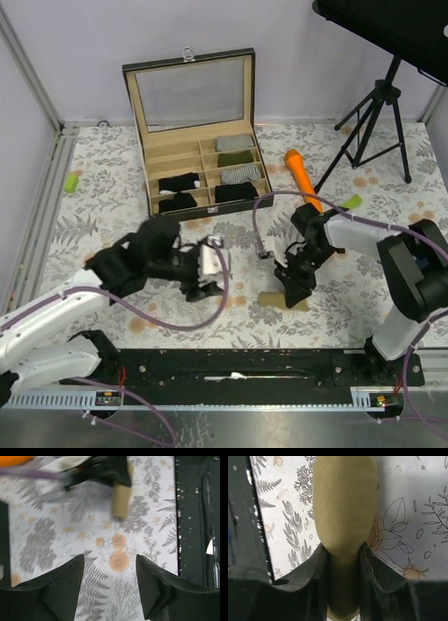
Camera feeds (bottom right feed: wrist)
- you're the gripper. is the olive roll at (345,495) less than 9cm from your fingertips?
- Yes
